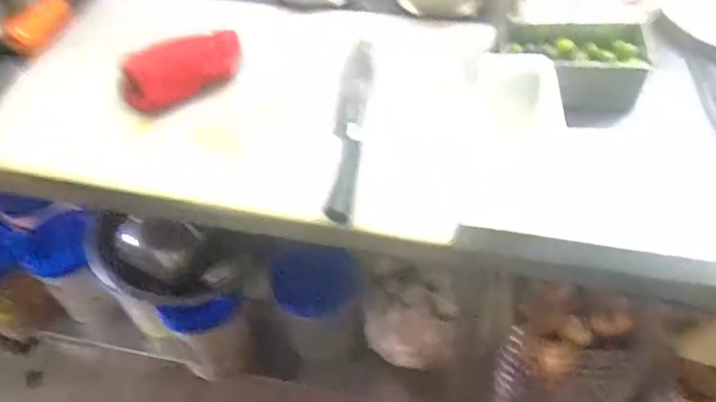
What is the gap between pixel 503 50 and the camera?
718 millimetres

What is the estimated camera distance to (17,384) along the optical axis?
1.35 m

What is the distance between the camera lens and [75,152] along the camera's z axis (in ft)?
2.27

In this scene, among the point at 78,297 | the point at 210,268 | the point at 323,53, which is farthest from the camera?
the point at 78,297

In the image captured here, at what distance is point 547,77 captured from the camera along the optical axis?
65.3 cm

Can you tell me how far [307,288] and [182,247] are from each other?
258 mm

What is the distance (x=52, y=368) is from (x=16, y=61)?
32.35 inches

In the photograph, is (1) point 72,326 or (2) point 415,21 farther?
(1) point 72,326

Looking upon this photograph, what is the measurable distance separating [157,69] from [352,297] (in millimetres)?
590

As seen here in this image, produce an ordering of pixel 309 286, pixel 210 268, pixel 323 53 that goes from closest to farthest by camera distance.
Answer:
pixel 323 53
pixel 210 268
pixel 309 286

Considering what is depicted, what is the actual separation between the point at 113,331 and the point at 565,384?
0.96m

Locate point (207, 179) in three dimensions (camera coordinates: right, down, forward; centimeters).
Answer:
(-16.8, -2.4, 67.5)

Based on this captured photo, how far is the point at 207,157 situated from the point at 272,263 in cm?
47.3

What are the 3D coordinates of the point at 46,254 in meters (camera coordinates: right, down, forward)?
(-0.637, 0.110, 1.238)

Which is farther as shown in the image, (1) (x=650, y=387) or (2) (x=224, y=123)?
(1) (x=650, y=387)

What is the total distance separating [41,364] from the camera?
4.493 feet

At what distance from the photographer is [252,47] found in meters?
0.77

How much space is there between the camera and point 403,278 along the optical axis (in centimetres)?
112.2

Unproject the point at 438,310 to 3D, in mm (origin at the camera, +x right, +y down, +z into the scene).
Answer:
(147, 201, 1111)

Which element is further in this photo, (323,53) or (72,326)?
(72,326)

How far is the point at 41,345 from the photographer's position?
1.36 metres

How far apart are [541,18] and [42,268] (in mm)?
1064

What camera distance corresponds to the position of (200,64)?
741 millimetres
